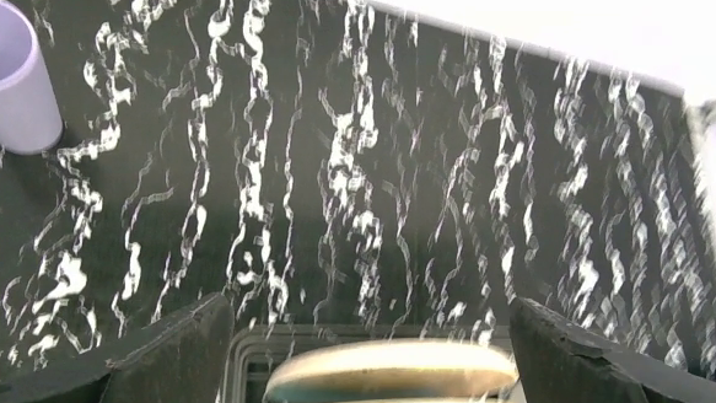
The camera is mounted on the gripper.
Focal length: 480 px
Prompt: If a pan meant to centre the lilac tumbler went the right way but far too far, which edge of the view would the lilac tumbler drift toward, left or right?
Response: Right.

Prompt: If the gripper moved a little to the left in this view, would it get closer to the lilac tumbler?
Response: Yes.

